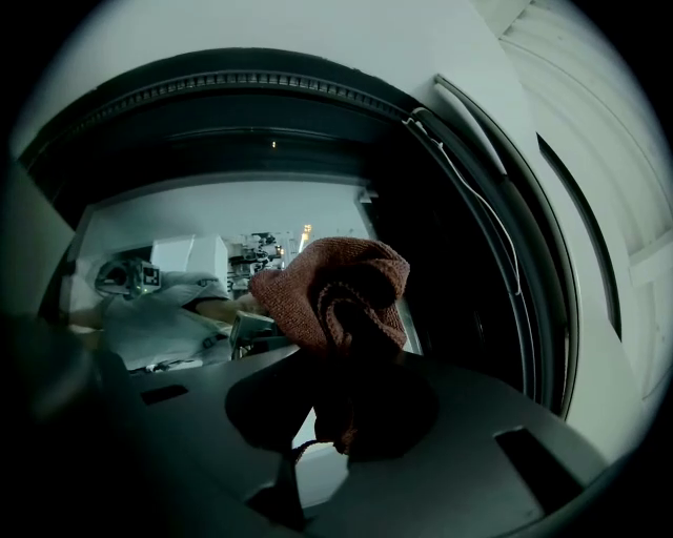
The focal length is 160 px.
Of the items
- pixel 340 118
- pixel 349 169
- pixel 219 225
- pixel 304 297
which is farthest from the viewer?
pixel 219 225

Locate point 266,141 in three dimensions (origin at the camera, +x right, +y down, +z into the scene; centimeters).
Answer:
(-12.7, -22.1, 22.5)

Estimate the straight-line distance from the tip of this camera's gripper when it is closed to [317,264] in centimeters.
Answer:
5.5

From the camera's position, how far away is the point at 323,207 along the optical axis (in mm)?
471

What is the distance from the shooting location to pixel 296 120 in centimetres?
20.3

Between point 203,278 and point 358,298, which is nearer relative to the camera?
point 358,298

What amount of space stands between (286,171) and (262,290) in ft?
1.037

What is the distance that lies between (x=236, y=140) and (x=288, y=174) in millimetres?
131

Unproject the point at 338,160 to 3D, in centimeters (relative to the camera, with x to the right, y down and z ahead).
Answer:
(0.0, -22.6, 30.3)

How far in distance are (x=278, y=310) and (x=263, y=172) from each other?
329mm

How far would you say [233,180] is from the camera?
28.0 cm

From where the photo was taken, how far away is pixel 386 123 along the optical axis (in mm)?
232

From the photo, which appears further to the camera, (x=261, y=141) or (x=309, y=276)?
(x=261, y=141)

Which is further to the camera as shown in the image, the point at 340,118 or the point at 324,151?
the point at 324,151

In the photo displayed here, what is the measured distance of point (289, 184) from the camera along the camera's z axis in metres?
0.343

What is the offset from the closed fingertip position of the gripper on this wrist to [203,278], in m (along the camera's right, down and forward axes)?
(-0.572, 0.004, 0.455)

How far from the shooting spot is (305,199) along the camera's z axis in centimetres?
41.2

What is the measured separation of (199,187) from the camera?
260 mm

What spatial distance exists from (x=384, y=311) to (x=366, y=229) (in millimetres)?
407

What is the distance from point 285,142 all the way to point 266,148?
37 millimetres

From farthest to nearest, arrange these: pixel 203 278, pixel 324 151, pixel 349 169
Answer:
1. pixel 203 278
2. pixel 349 169
3. pixel 324 151

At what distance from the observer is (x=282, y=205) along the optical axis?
1.367 feet

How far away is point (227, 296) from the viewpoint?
640mm

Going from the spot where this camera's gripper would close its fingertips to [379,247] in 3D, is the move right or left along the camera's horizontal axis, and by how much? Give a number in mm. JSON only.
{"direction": "right", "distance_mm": 31}

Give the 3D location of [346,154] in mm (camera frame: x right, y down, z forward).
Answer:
(18, -232, 293)

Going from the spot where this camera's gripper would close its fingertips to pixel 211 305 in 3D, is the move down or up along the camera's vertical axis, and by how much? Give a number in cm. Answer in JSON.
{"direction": "down", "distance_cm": 11.6}
